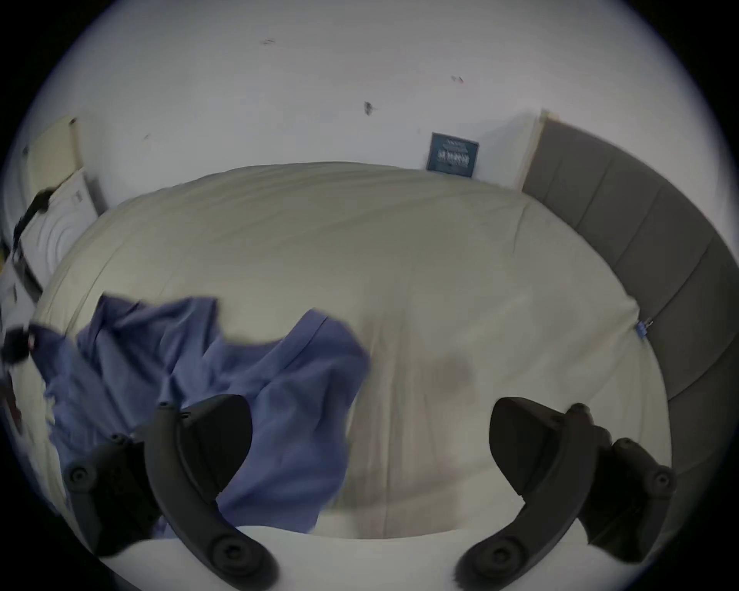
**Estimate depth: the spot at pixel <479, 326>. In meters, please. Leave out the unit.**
0.208

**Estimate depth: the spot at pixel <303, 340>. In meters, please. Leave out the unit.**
0.174

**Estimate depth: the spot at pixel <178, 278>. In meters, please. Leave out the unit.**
0.229

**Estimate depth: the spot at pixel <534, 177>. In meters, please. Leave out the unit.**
0.519

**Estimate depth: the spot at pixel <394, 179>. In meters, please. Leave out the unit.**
0.486

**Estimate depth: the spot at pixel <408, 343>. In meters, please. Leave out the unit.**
0.194

